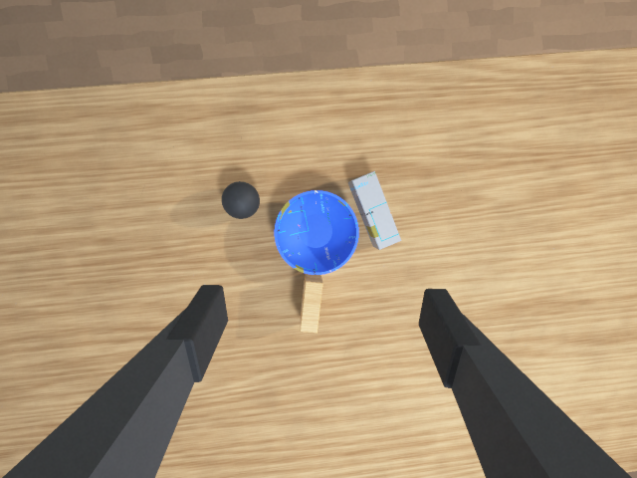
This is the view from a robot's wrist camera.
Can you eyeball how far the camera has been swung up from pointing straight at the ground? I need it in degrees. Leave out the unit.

7

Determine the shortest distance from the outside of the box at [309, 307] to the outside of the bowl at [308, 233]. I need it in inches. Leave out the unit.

0.2

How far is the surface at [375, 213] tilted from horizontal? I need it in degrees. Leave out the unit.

0

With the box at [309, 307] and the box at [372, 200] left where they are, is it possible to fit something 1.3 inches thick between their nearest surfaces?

Yes

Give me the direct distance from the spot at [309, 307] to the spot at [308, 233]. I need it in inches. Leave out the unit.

3.5

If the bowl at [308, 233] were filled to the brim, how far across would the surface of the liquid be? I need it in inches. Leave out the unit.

3.6

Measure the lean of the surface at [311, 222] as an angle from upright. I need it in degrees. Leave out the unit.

90

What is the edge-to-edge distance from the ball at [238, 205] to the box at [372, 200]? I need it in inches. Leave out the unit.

4.2

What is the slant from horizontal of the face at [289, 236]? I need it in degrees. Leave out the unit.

44

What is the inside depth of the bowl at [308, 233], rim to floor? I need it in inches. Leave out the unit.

1.2

